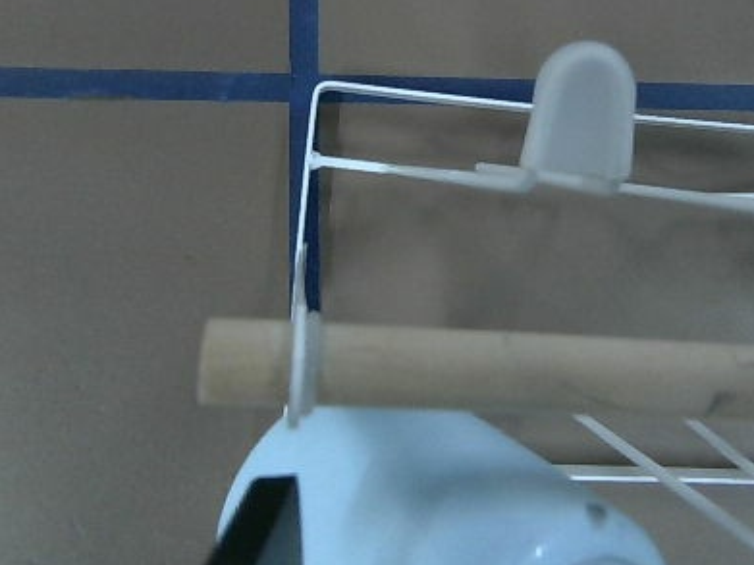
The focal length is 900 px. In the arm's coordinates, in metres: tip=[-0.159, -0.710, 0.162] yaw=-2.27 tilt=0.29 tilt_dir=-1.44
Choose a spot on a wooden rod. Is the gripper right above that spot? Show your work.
Wooden rod: pixel (645, 373)
Spot straight below the gripper: (510, 446)
Gap right in the image ≈ 0.011 m
Gap up in the image ≈ 0.022 m
Image right, in the arm's axes = (cos(yaw), sin(yaw)) = (cos(-2.27), sin(-2.27)) = (-0.644, -0.765)
Image up, in the arm's axes = (-sin(yaw), cos(yaw)) = (0.765, -0.644)
Move = gap right · image right + gap up · image up = 0.011 · (-0.644, -0.765) + 0.022 · (0.765, -0.644) = (0.010, -0.023) m
Goal = tip + move = (-0.159, -0.710) + (0.010, -0.023) = (-0.149, -0.733) m
Distance to move = √(0.010² + (-0.023)²) = 0.025 m
Lined up (within 0.02 m)? 0.025 ≥ 0.02, so no
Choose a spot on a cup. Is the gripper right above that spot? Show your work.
Cup: pixel (452, 537)
Spot straight below the gripper: (510, 446)
Gap right in the image ≈ -0.017 m
Gap up in the image ≈ -0.013 m
Image right, in the arm's axes = (cos(yaw), sin(yaw)) = (cos(-2.27), sin(-2.27)) = (-0.644, -0.765)
Image up, in the arm's axes = (-sin(yaw), cos(yaw)) = (0.765, -0.644)
Move = gap right · image right + gap up · image up = -0.017 · (-0.644, -0.765) + (-0.013) · (0.765, -0.644) = (0.001, 0.021) m
Goal = tip + move = (-0.159, -0.710) + (0.001, 0.021) = (-0.158, -0.689) m
Distance to move = √(0.001² + 0.021²) = 0.021 m
Lined up (within 0.02 m)? 0.021 ≥ 0.02, so no
